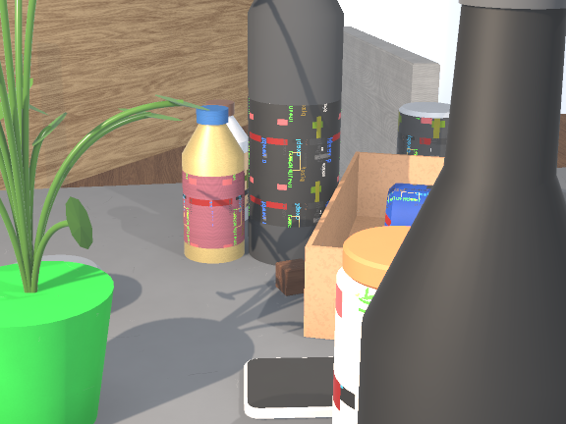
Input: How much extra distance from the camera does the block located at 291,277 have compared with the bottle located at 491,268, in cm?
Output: 50.3
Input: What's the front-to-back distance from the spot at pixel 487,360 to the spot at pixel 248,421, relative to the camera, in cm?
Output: 32.3
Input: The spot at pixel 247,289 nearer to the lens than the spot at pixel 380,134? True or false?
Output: True
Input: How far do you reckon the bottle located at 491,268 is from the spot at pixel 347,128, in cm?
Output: 249.4
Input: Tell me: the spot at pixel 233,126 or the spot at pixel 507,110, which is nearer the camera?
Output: spot at pixel 507,110
